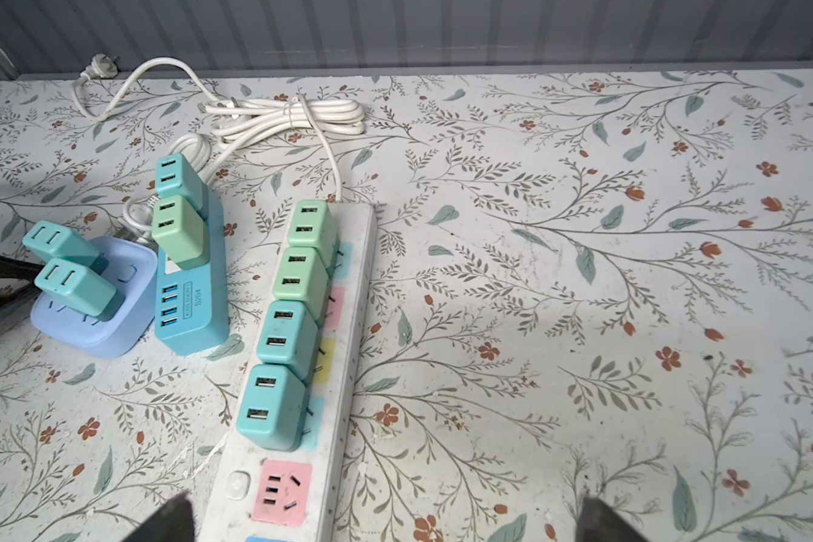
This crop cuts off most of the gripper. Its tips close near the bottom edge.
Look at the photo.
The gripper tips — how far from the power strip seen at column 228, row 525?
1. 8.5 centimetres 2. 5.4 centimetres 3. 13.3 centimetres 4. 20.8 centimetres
4. 20.8 centimetres
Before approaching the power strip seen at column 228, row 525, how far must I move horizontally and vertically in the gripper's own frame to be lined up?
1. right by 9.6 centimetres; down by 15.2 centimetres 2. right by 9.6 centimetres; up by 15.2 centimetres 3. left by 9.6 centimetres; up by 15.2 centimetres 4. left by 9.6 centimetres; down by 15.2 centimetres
4. left by 9.6 centimetres; down by 15.2 centimetres
